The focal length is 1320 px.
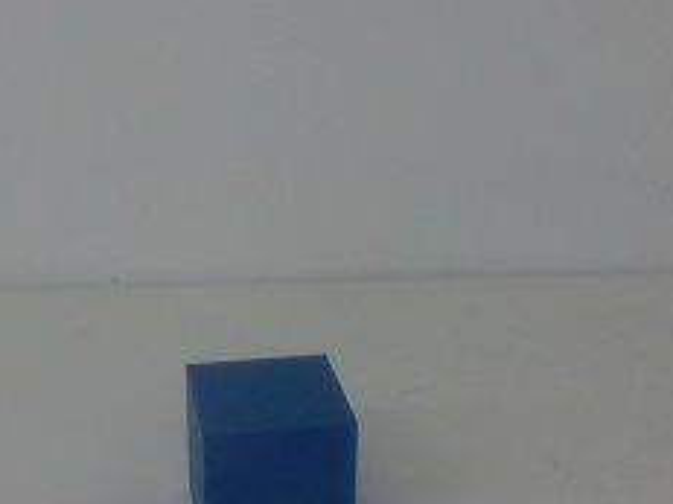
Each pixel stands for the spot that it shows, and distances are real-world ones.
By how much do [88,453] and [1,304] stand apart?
15.8cm

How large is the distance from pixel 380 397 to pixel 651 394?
0.373 ft

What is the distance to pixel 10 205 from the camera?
0.64m

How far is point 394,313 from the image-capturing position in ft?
2.10

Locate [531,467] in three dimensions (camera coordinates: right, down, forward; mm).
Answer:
(75, 83, 515)

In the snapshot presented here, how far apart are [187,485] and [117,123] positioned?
0.20 metres

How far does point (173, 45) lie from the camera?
24.19 inches

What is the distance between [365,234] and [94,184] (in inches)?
5.37

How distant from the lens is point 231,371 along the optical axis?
0.48 meters

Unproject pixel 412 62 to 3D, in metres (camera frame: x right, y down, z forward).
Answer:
(0.035, -0.089, 0.628)

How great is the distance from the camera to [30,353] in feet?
1.96

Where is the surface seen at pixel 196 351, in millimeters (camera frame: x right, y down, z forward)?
(-64, 46, 601)

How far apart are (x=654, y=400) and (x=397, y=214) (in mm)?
161

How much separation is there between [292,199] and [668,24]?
193mm

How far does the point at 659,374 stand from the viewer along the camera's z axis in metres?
0.59

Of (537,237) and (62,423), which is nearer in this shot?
(62,423)

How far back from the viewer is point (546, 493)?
49.8 centimetres

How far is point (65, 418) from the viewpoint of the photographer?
54.3 cm

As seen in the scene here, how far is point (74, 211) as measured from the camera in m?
0.64
